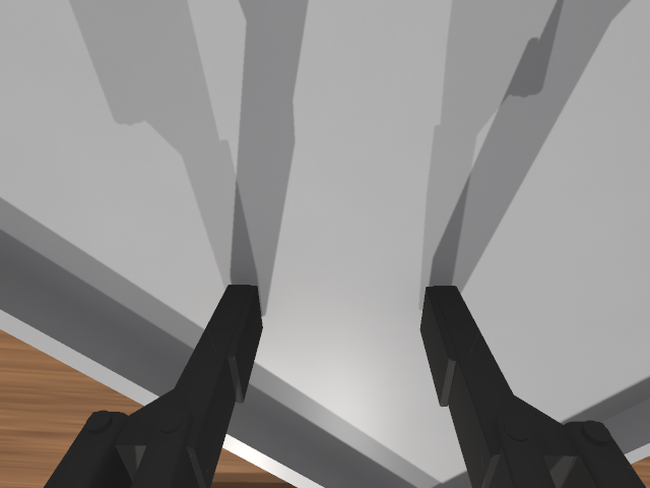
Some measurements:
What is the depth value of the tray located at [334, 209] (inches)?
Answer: ~4.4 in
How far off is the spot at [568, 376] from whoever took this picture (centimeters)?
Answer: ~14.5 cm
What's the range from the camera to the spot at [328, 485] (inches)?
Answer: ~6.3 in
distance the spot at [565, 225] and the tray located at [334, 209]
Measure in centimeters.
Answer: ~7.0 cm
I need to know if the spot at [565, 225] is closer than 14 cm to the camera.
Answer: yes
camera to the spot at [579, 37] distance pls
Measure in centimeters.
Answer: ~9.0 cm
